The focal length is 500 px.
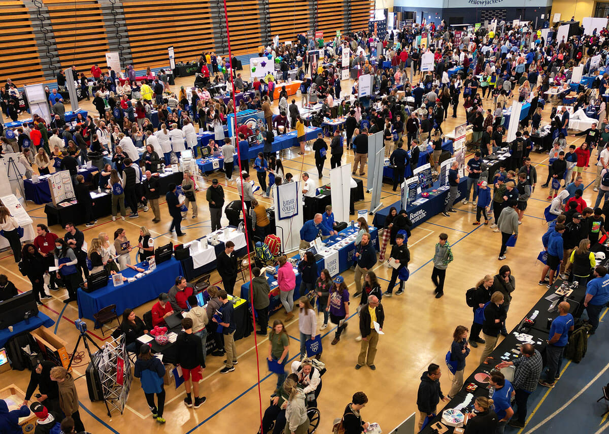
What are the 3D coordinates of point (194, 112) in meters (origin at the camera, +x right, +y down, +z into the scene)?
(-4.65, -4.38, 21.11)

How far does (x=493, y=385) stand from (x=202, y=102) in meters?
17.2

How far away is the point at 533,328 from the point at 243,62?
3292 centimetres

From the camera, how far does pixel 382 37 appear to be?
42.8 meters

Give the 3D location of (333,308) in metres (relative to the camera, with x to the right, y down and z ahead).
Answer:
(0.47, 1.50, 8.17)

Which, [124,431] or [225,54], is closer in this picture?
[124,431]

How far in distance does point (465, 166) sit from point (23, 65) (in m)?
24.5

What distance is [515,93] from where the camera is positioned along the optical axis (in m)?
25.7

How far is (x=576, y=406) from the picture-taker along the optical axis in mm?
7070

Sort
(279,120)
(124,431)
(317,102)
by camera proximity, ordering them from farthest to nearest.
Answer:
(317,102) > (279,120) > (124,431)

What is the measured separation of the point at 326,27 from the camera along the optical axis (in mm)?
44531

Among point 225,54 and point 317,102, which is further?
point 225,54

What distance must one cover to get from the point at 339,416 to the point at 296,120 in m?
13.2

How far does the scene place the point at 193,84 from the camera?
2950cm

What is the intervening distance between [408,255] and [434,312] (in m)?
1.17

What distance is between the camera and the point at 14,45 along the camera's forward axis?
88.3 ft

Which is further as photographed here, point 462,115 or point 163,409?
point 462,115

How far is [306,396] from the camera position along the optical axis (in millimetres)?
6227

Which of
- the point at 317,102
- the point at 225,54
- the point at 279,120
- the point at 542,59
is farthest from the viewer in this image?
the point at 225,54

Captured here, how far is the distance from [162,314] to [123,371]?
43.5 inches

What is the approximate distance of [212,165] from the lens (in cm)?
1606

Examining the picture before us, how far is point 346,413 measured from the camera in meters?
5.71

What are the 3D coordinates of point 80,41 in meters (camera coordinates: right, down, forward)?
(-13.22, -10.33, 29.58)
